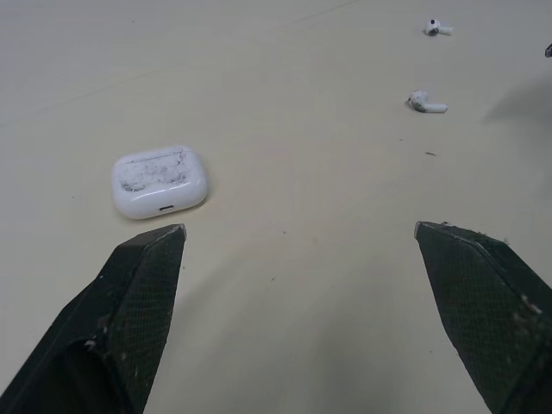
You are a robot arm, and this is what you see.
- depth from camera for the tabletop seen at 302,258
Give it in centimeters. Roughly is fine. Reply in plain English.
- From where the picture was taken, the tabletop seen at 302,258 is about 19 centimeters away.
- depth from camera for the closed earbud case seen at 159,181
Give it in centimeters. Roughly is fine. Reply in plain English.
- From where the picture was taken, the closed earbud case seen at 159,181 is about 19 centimeters away.
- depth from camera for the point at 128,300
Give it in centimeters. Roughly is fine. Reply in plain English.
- From where the picture was taken, the point at 128,300 is about 6 centimeters away.
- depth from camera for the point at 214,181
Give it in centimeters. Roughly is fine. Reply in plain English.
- From where the picture was taken, the point at 214,181 is about 23 centimeters away.
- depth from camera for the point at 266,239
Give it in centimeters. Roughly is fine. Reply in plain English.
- From where the picture was taken, the point at 266,239 is about 20 centimeters away.
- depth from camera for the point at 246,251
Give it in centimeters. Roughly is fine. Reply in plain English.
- From where the picture was taken, the point at 246,251 is about 19 centimeters away.
